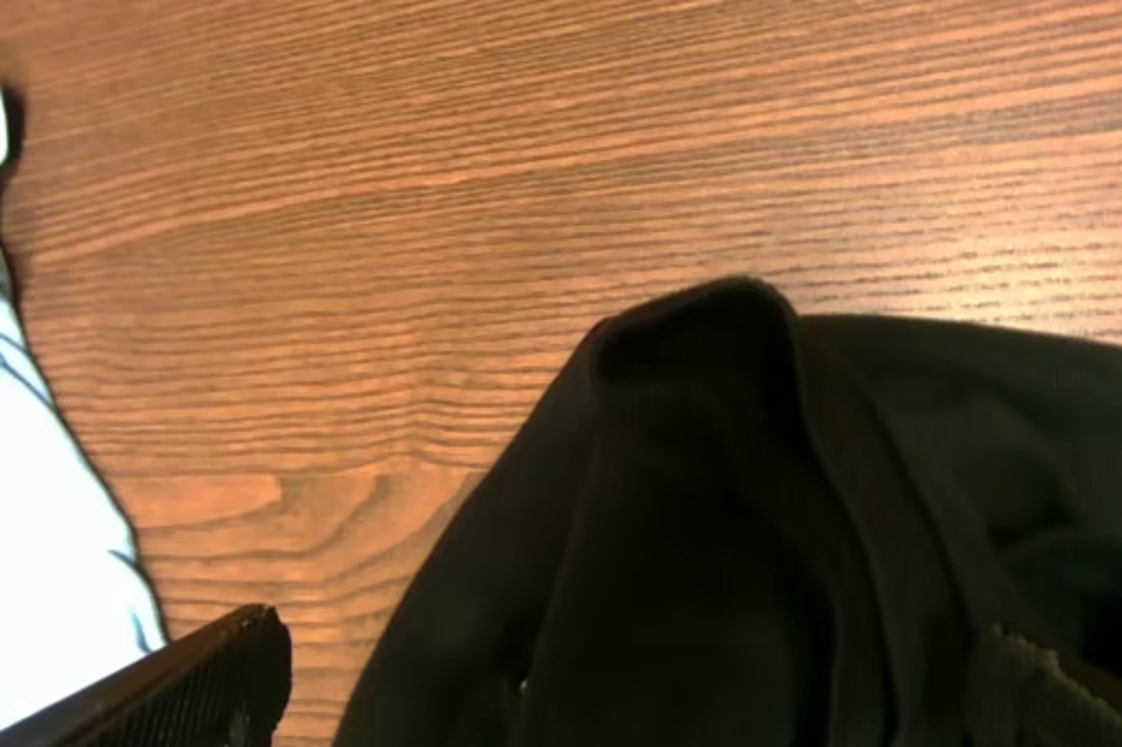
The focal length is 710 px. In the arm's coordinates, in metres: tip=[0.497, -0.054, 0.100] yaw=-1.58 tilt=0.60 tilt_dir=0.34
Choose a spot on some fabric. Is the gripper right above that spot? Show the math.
Fabric: at (44, 614)
Where the gripper would land: (715, 556)
Gap right in the picture ≈ -0.228 m
Gap up in the picture ≈ -0.028 m
Picture right, in the arm's axes = (cos(yaw), sin(yaw)) = (cos(-1.58), sin(-1.58)) = (-0.009, -1.000)
Picture up, in the arm's axes = (-sin(yaw), cos(yaw)) = (1.000, -0.009)
Move = gap right · picture right + gap up · picture up = -0.228 · (-0.009, -1.000) + (-0.028) · (1.000, -0.009) = (-0.026, 0.228) m
New position = tip + move = (0.497, -0.054) + (-0.026, 0.228) = (0.471, 0.174) m
Length of the move = √((-0.026)² + 0.228²) = 0.229 m
Lined up (within 0.02 m)? 0.229 ≥ 0.02, so no
